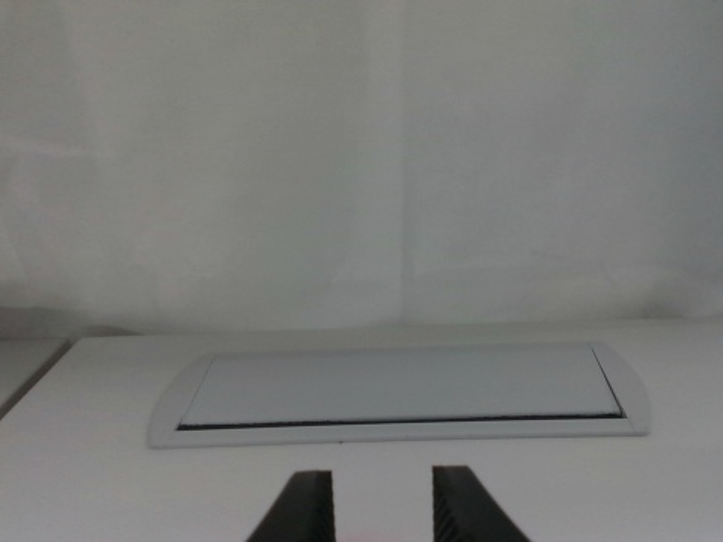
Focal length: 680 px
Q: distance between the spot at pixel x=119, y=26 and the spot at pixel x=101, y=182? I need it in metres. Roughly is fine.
Somewhere around 0.12 m.

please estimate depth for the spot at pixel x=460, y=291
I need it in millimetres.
I'd say 581 mm.

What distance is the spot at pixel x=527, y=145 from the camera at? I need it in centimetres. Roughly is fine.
The spot at pixel x=527, y=145 sits about 52 cm away.

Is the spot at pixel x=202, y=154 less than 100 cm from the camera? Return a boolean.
True

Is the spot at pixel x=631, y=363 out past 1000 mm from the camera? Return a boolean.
False

